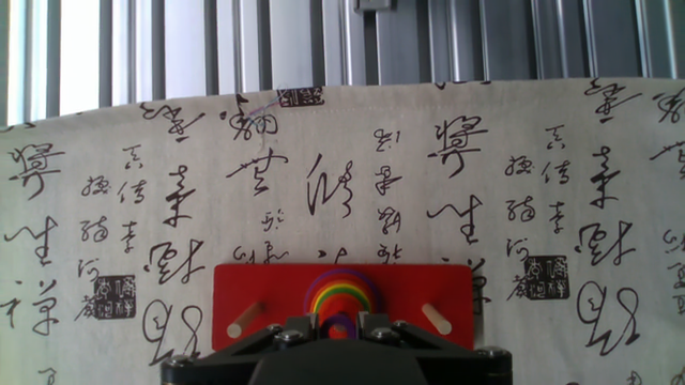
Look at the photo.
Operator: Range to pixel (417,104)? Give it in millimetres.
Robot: Around 345mm.
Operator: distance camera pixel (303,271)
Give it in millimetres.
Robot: I'd estimate 334mm.
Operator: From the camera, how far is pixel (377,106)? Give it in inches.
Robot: Estimated at 13.6in.
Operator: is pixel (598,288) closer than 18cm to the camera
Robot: no
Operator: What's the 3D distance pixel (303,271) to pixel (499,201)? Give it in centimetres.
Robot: Somewhere around 14.7cm.
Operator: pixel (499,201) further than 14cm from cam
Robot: yes
